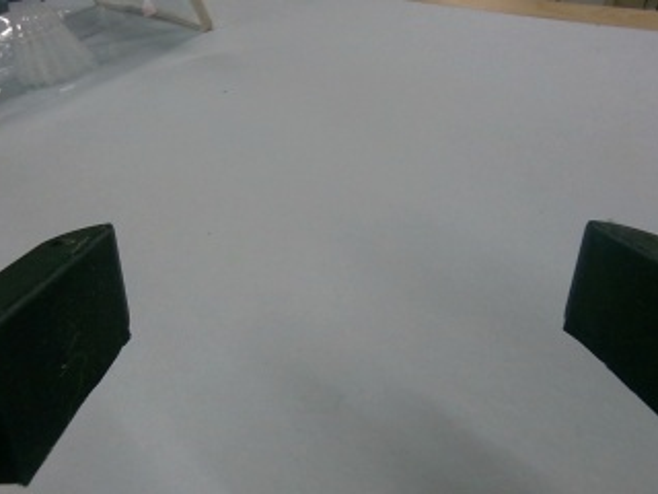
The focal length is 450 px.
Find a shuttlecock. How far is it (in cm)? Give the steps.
Position in the image: (48, 52)
Edges: (12, 51), (74, 35)
Apparent span = sqrt((74 - 12)^2 + (51 - 35)^2) = 64 px
Real span: about 6.1 cm
Distance from the camera = focal length * real span / apparent span = 450 * 6.1 / 64 = 42.9 cm
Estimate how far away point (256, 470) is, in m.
0.131
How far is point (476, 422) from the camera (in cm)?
13.2
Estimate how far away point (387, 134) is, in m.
0.249
